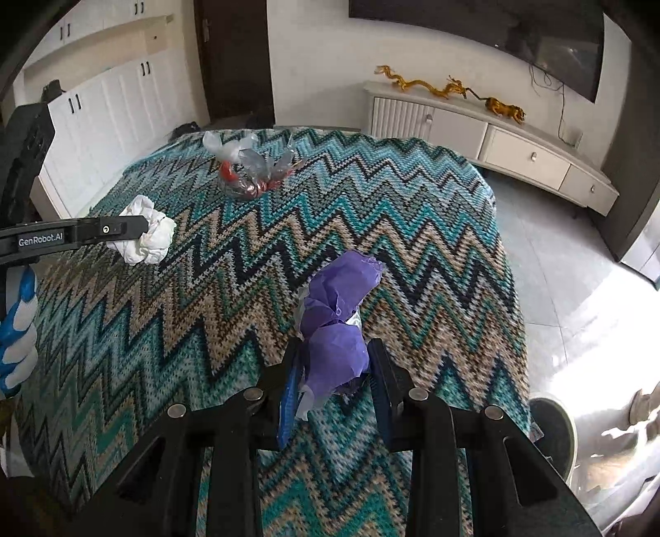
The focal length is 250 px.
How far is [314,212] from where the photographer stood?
0.799ft

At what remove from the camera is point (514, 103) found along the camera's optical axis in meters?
0.933

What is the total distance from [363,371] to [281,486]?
0.304 ft

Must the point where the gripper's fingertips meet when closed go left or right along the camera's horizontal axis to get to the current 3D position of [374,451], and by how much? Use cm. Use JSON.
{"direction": "right", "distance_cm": 2.1}

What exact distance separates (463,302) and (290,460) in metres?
0.164

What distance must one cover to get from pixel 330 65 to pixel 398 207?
4.650ft

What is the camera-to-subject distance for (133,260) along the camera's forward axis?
0.161 m

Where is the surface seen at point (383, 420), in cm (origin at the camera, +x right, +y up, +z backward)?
(1.6, -4.7, -7.6)

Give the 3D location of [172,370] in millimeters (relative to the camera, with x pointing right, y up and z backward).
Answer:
(-114, -63, -145)

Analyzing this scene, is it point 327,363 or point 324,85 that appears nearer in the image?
point 327,363

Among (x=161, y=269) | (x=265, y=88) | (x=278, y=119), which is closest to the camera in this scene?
(x=161, y=269)

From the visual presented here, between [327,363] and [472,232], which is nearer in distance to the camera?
[327,363]

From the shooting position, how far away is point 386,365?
93 millimetres

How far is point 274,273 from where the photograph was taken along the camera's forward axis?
19.7 centimetres

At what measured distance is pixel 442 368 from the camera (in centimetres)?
15.0

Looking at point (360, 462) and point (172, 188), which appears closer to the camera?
point (360, 462)

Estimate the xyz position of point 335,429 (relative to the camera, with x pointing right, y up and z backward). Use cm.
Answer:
(0.1, -8.5, -12.9)

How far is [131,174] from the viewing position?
1.074ft

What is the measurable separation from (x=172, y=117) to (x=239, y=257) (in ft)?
8.166

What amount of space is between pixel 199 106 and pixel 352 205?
2.638 m

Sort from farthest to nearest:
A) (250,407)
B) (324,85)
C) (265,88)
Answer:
(265,88) > (324,85) > (250,407)

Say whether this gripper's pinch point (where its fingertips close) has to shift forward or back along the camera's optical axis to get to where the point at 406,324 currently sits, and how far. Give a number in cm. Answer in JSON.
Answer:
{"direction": "forward", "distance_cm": 4.1}

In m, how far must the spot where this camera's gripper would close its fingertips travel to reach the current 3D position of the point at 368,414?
0.046

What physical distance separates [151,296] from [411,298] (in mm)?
218

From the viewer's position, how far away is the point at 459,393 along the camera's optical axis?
0.139 meters

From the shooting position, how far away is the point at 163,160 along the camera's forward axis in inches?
13.70

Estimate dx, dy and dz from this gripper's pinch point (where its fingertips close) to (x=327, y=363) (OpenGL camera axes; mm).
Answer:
(-4, 7, 42)
